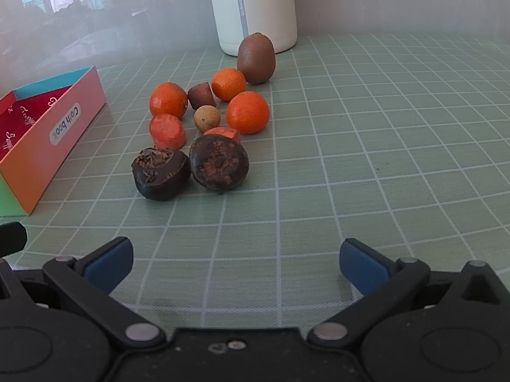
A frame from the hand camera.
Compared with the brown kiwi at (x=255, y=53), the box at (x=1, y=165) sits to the left in the photo.
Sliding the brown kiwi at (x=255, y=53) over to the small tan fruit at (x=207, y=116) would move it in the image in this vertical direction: down.
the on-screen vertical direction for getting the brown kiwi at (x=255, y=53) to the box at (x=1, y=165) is down
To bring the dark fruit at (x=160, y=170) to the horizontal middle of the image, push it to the right.
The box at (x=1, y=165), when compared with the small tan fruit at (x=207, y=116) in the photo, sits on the left.
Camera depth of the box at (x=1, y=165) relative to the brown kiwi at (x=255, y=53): closer.
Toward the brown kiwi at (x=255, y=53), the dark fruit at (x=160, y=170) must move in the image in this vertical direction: up.
